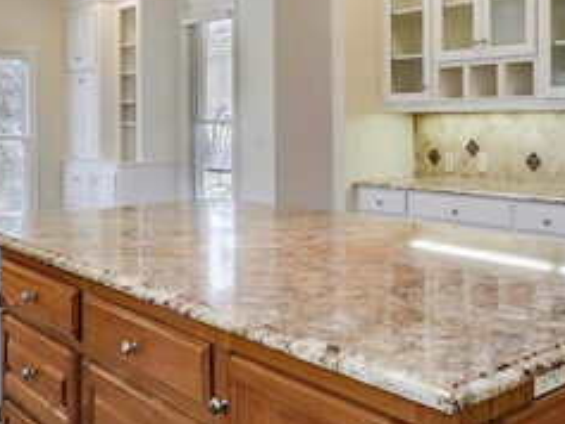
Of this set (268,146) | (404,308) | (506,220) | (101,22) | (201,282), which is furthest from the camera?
(101,22)

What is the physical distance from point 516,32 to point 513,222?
1.08 m

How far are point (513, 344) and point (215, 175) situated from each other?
6115 mm

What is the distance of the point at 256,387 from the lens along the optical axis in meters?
1.44

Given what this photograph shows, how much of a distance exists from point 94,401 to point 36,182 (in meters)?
6.58

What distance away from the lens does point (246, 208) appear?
10.2 ft

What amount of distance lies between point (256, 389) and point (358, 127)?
11.1 ft

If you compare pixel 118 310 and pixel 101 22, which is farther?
pixel 101 22

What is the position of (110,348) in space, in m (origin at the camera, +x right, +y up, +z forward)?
(-0.40, -0.32, 1.96)

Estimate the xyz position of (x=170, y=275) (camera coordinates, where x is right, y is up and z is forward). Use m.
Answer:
(-0.25, -0.14, 1.84)

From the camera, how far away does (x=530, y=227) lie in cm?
360

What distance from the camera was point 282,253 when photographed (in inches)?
82.6

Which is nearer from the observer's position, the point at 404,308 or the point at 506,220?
the point at 404,308

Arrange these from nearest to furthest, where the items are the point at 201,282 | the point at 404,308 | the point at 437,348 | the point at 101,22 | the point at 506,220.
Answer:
the point at 437,348, the point at 404,308, the point at 201,282, the point at 506,220, the point at 101,22

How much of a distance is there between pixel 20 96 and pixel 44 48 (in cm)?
54

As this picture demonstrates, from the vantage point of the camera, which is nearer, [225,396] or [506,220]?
[225,396]

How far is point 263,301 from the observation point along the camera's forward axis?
156cm

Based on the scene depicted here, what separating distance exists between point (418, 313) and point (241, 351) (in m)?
0.34

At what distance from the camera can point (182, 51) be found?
7420 mm

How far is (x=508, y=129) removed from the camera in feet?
14.3

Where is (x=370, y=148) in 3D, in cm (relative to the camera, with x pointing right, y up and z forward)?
(57, 40, 473)

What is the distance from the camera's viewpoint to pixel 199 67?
733cm

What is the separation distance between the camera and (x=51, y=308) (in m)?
2.27
